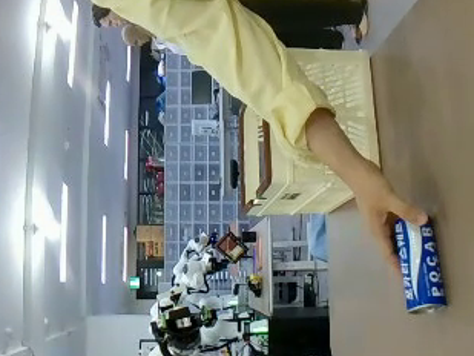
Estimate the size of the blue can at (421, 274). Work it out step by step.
True size ≈ 11.1 cm
Edges: (413, 225), (427, 310)
Size in the image = √((427 - 413)² + (310 - 225)²) = 86 px
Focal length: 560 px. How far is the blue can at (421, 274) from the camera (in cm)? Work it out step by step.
Distance from the camera = focal length · true size / size in the image = 560 · 11.1 / 86 = 72.3 cm
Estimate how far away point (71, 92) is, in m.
4.02
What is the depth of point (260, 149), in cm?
107.8
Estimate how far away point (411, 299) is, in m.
0.68
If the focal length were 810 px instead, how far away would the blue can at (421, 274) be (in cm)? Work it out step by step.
Distance from the camera = focal length · true size / size in the image = 810 · 11.1 / 86 = 104.5 cm
